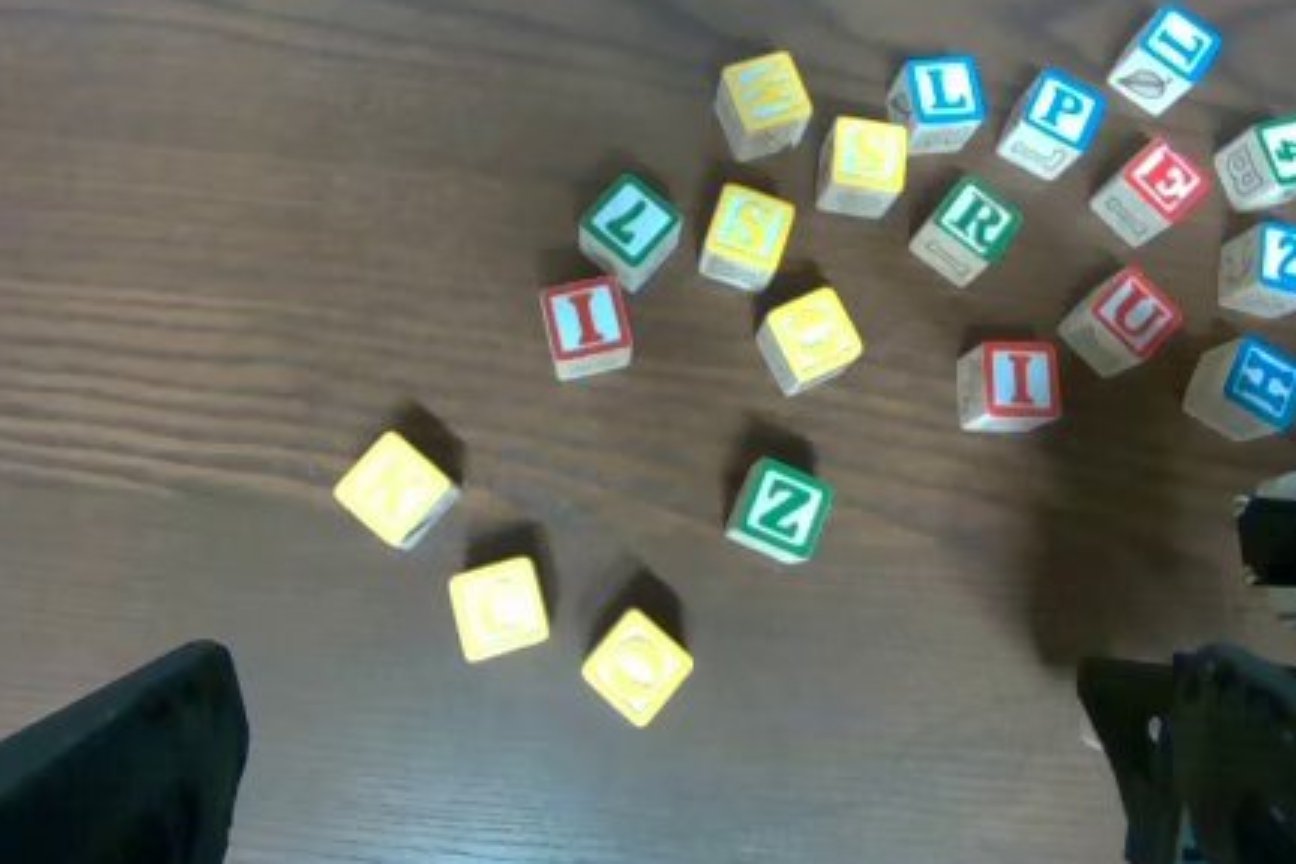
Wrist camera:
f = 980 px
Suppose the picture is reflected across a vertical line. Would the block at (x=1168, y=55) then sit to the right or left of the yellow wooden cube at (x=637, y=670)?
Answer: left
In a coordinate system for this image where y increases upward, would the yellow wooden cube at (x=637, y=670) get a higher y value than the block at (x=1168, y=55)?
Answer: no
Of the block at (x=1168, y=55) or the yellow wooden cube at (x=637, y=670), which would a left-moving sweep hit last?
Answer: the yellow wooden cube
